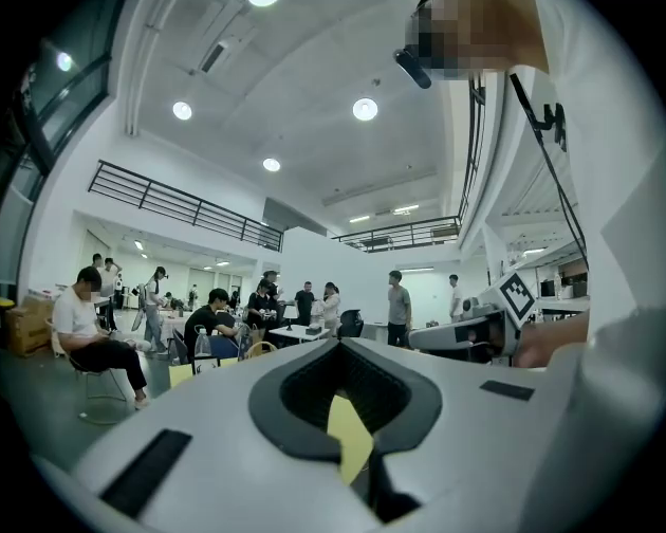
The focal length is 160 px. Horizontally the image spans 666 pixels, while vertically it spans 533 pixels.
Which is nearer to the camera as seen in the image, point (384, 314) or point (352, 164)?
point (384, 314)

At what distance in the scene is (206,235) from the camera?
347.7cm

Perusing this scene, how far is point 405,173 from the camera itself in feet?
16.191

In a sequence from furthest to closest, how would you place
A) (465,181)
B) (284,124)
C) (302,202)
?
(302,202), (284,124), (465,181)

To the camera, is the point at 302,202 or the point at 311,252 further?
the point at 302,202

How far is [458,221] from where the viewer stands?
4212 millimetres

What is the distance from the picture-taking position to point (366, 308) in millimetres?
3443

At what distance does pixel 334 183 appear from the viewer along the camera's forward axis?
569.0 centimetres

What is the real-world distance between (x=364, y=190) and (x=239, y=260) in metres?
5.260

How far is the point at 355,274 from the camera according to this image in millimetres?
3754

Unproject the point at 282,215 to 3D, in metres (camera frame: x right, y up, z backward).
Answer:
(-2.051, 2.094, -6.229)

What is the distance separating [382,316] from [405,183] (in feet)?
16.475

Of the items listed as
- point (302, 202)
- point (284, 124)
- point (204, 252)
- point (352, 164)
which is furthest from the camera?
point (302, 202)

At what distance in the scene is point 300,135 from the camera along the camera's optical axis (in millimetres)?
3696

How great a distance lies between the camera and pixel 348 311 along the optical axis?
174.9 cm

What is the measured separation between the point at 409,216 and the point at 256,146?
7187 millimetres

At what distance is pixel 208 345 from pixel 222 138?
5.151 meters

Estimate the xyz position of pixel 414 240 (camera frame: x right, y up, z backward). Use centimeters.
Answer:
(271.8, 85.9, -494.6)

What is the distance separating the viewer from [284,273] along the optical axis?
4.942 m

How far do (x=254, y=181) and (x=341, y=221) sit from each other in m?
4.853

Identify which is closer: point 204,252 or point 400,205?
point 204,252

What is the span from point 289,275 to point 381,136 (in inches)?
191.86

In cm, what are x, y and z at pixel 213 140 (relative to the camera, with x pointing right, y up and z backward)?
(-327.2, 342.2, -306.7)
